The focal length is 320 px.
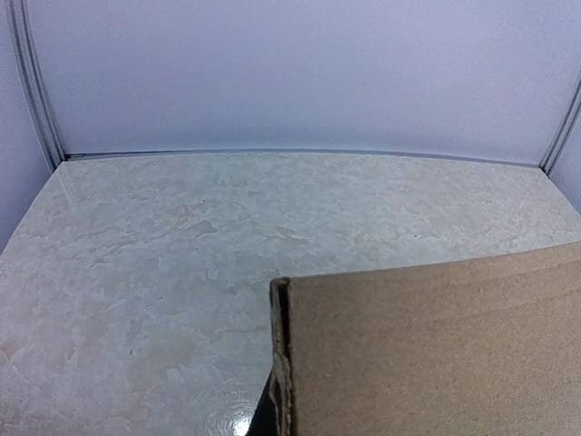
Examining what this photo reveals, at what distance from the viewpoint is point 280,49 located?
1.576 ft

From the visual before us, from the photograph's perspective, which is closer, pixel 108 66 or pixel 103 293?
pixel 103 293

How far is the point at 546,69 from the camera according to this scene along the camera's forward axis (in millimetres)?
496

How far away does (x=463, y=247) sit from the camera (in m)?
0.424

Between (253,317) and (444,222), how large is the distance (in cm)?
32.3

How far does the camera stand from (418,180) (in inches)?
21.26

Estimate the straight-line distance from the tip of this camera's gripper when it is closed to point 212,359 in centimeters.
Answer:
22.9

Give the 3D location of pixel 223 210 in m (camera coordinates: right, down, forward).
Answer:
(-0.096, -0.012, 0.452)

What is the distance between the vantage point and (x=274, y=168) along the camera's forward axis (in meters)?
0.533

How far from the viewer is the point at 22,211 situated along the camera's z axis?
0.452 meters

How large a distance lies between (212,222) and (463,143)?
0.556m

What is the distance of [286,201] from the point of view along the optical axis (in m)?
0.473

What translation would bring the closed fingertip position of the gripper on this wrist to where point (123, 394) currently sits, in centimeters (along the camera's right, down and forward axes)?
(-16.4, 12.0, 15.5)

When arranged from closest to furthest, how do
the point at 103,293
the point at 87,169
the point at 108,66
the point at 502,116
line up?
1. the point at 103,293
2. the point at 108,66
3. the point at 87,169
4. the point at 502,116

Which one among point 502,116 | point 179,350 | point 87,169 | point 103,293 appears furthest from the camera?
point 502,116

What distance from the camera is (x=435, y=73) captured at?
51.8cm

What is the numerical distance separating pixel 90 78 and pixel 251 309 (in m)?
0.496

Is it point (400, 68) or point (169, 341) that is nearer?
point (169, 341)

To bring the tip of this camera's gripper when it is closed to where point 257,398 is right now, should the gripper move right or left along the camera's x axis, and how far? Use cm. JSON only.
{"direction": "left", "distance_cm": 3.3}

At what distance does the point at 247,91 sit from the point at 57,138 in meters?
0.415

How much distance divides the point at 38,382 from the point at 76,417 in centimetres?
6.5

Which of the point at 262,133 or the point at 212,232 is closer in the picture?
the point at 212,232

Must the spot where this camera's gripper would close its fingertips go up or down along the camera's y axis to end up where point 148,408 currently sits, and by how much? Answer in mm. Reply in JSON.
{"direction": "down", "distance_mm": 127}

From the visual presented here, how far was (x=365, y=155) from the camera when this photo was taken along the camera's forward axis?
23.13 inches

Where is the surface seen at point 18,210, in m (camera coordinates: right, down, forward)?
(-0.502, -0.015, 0.441)

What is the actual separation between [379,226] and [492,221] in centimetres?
21.9

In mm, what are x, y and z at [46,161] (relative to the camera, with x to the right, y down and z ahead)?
(-515, -120, 531)
